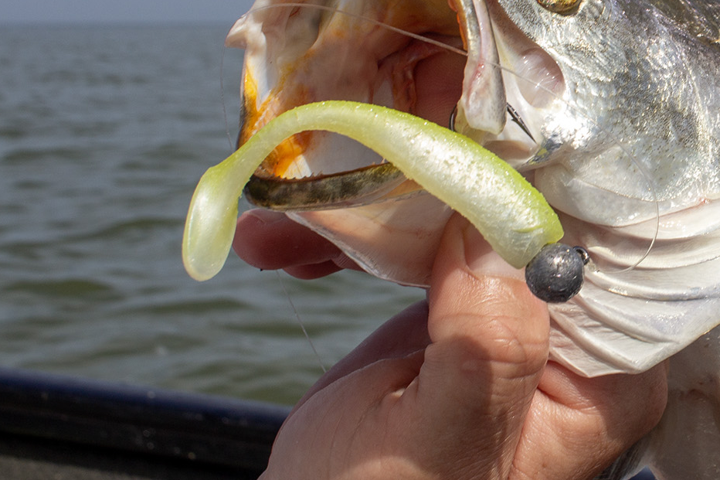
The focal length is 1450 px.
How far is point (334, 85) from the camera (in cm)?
42.0
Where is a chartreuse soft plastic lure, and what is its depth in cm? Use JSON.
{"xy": [399, 146], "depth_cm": 35.8}
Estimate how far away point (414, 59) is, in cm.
44.4
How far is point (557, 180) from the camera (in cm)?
42.0
